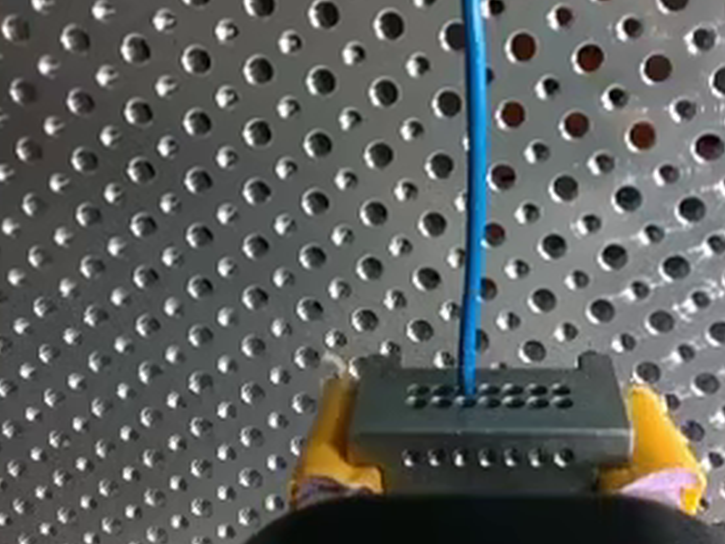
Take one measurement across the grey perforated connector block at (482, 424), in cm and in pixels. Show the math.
True span ≈ 4.1 cm
Edge pixels: (350, 428), (628, 421)
Apparent span = √((628 - 350)² + (428 - 421)²) = 278 px
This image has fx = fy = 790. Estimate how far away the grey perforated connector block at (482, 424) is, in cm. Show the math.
Depth = focal length × true span / apparent span = 790 × 4.1 / 278 = 11.7 cm
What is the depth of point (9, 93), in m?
0.262
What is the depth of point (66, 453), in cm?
32.3
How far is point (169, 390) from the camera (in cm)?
30.3
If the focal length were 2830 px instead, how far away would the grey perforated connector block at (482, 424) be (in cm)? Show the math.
Depth = focal length × true span / apparent span = 2830 × 4.1 / 278 = 41.7 cm
